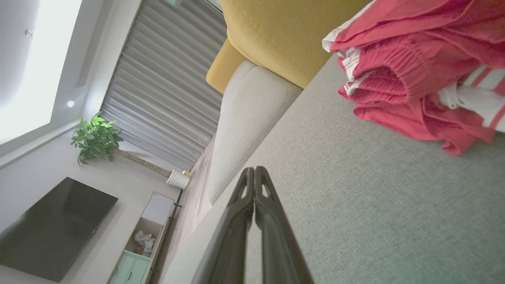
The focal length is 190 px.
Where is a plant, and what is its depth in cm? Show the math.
Position in the image: (95, 138)
Edge pixels: (89, 120), (104, 159)
Span in the image = √((104 − 89)² + (159 − 120)²) = 42 px
Physical span ≈ 68.5 cm
Distance = focal length × physical span ÷ span in the image = 190 × 68.5 ÷ 42 = 309.9 cm
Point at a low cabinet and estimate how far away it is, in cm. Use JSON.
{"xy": [146, 236], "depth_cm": 256.0}
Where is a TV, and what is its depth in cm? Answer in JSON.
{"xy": [51, 228], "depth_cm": 207.9}
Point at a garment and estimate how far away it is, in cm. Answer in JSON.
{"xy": [418, 75], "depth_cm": 11.6}
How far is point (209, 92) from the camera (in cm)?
375.9
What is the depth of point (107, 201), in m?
2.723
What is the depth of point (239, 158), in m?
0.695
